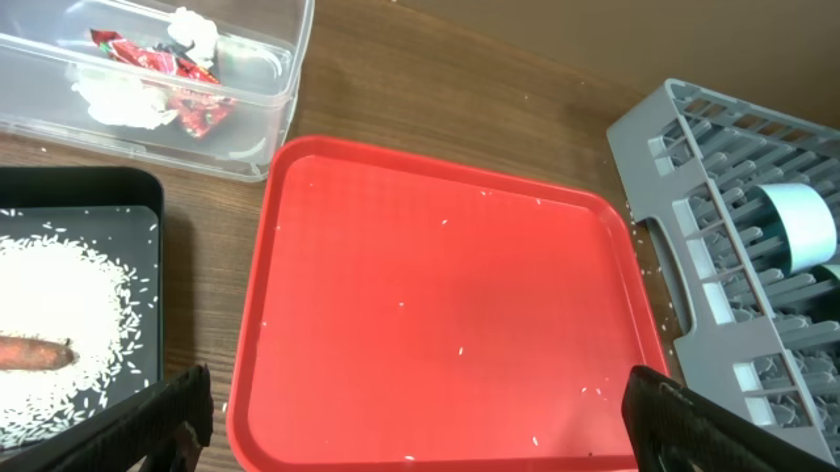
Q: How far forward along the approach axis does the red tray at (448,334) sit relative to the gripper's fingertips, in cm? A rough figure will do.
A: 23cm
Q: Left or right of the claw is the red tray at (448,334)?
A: right
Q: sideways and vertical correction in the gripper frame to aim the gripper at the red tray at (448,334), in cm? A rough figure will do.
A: right: 2cm; down: 17cm
